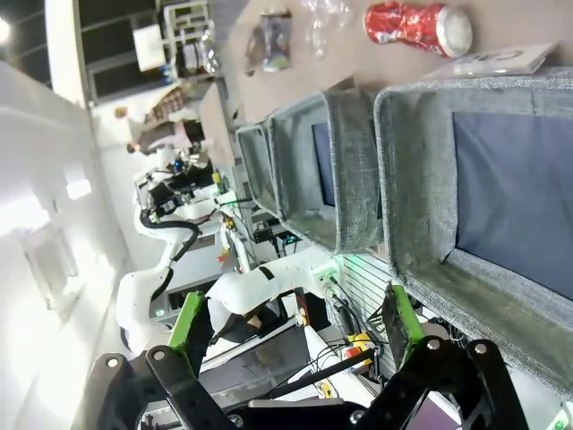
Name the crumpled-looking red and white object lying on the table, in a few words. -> A drink can
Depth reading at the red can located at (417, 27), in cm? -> 26
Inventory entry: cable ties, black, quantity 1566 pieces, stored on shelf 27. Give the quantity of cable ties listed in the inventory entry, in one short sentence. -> The entry lists 1566 pieces of cable ties.
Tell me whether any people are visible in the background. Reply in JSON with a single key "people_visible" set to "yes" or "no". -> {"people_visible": "yes"}
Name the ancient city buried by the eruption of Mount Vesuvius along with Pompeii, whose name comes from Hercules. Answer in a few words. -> Herculaneum
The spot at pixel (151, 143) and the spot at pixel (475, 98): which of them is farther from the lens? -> spot at pixel (151, 143)
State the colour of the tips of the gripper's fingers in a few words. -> Bright green
